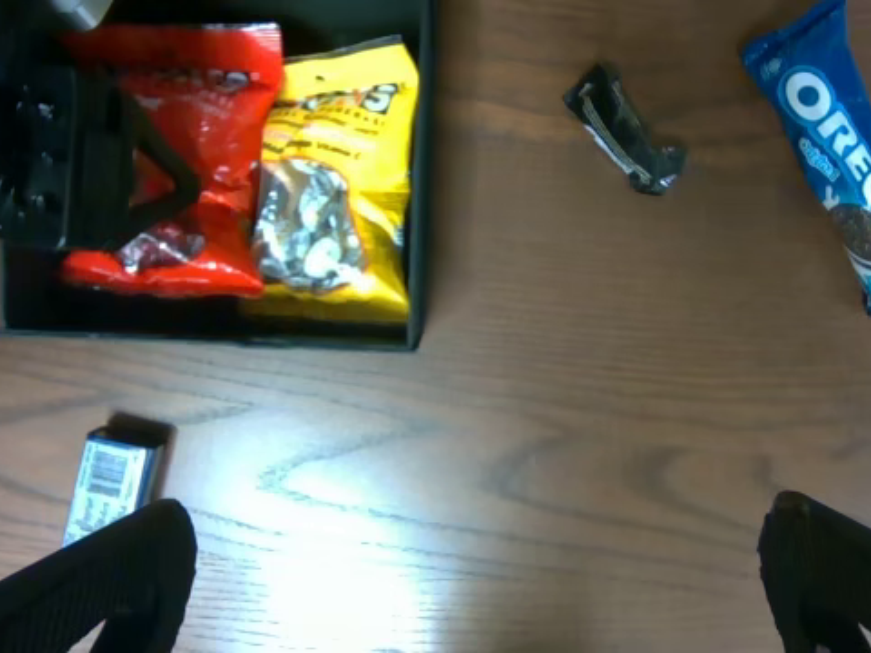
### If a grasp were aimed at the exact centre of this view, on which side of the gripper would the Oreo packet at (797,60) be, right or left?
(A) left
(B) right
B

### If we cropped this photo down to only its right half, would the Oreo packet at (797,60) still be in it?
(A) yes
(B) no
A

